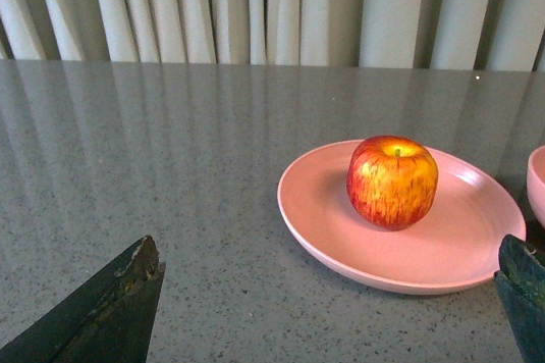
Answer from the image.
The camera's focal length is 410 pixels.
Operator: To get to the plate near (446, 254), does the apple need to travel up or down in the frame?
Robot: down
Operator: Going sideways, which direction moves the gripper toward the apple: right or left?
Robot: right
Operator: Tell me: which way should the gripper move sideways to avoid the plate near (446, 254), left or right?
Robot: left
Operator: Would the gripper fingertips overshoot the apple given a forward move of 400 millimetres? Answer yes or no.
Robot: yes
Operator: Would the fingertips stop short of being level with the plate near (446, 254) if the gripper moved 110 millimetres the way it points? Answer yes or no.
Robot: yes
